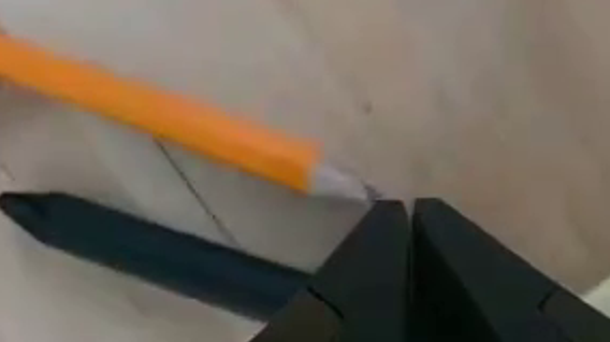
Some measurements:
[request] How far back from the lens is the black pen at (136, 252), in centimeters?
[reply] 12.1 centimeters
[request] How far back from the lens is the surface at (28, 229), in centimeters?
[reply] 12.9 centimeters
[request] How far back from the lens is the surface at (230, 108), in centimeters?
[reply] 11.6 centimeters
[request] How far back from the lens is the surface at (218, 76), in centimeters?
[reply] 11.7 centimeters
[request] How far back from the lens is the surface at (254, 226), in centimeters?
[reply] 11.7 centimeters
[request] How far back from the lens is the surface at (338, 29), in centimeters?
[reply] 10.8 centimeters
